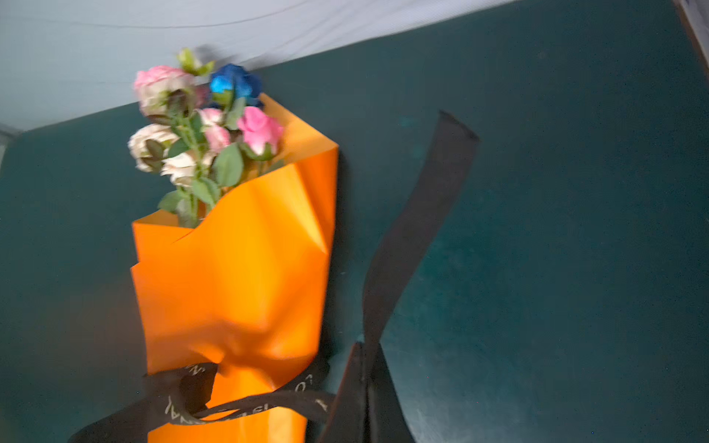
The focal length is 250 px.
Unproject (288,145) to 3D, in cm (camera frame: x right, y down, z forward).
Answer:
(-9.4, -10.1, 35.4)

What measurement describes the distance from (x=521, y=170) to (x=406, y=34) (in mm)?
239

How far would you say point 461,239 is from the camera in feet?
0.908

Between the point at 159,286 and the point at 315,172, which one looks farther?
the point at 159,286

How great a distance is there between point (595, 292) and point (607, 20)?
0.975 feet

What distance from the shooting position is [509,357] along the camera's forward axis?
0.245 metres

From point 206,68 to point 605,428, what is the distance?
0.601 meters

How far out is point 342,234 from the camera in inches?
12.32

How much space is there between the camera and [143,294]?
32.7 cm

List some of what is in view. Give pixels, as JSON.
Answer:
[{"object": "black lettered ribbon", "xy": [414, 222]}]

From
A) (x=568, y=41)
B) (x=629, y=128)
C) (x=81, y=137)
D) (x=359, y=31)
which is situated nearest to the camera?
(x=629, y=128)

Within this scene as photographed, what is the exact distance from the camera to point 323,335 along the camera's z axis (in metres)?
0.296

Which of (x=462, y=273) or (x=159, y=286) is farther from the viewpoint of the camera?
(x=159, y=286)

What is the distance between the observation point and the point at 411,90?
0.329 meters

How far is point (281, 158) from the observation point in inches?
13.72

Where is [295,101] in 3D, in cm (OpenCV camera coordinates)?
(-8.8, -17.0, 37.3)

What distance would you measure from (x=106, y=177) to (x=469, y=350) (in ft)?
2.048

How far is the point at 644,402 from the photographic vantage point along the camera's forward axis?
0.214m
